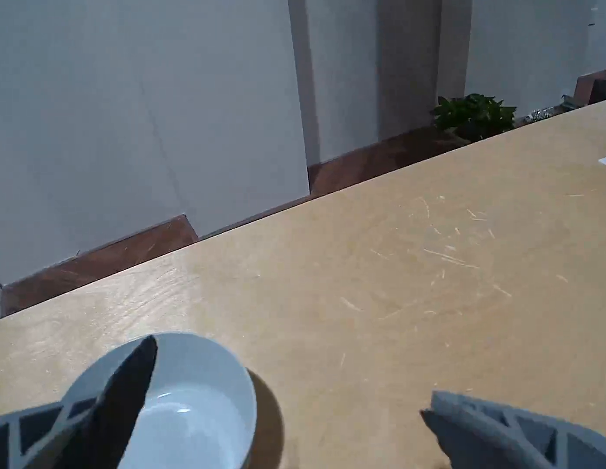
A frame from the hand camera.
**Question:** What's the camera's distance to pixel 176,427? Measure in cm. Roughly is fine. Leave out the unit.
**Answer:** 25

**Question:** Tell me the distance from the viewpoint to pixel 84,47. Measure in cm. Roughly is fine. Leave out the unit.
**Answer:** 129

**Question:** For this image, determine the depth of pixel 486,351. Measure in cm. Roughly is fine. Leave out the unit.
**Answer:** 28

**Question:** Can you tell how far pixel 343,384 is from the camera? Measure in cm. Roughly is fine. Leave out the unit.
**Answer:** 27

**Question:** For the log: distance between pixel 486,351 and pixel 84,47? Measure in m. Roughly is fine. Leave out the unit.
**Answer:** 1.47

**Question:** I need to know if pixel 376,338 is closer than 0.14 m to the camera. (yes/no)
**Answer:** no

